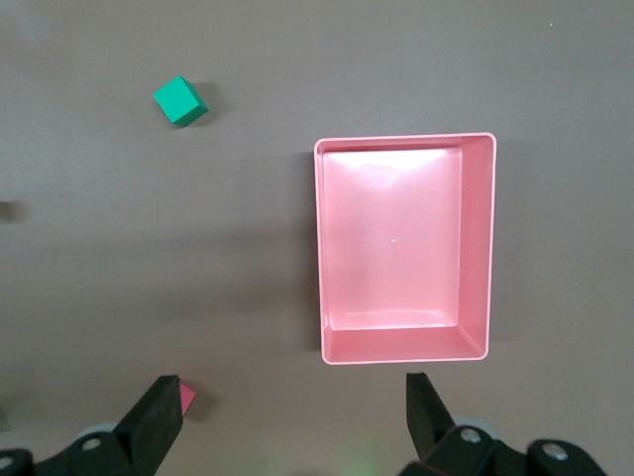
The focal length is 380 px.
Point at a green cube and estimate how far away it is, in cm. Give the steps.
Location: (179, 99)
Endpoints: (165, 112), (196, 91)
Size in pixels = √((196 − 165)² + (112 − 91)²) = 37 px
True size ≈ 5.4 cm
Distance from the camera = focal length × true size / size in pixels = 380 × 5.4 / 37 = 55.5 cm
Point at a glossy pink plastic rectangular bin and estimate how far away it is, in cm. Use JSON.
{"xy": [406, 202], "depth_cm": 61.5}
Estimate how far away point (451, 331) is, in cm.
63.2
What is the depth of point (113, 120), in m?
0.60
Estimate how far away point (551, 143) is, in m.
0.59
